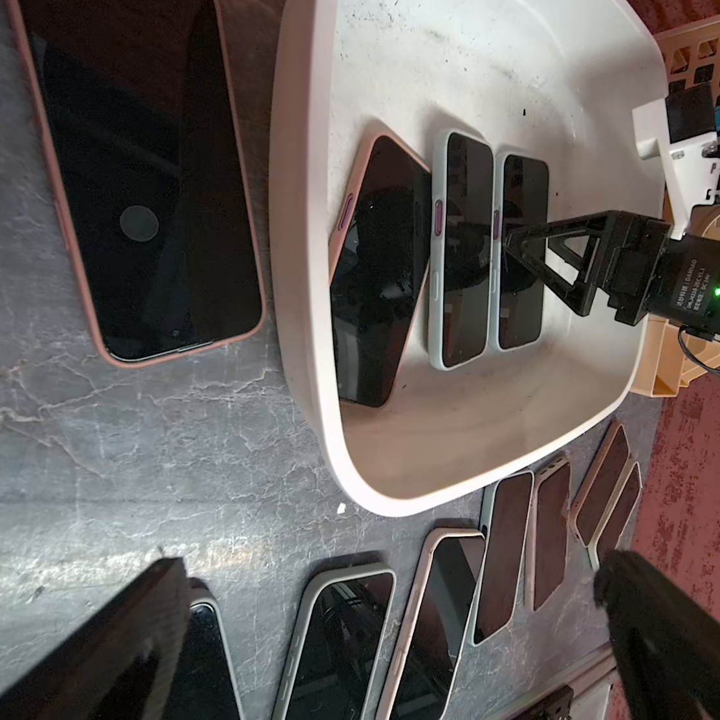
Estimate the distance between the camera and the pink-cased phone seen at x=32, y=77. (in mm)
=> 152mm or so.
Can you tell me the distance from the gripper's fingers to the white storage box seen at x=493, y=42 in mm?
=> Roughly 328mm.
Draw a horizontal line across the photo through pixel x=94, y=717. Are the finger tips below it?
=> No.
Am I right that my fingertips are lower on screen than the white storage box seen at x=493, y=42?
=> Yes.
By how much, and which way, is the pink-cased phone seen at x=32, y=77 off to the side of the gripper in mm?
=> It comes to 127mm to the left.
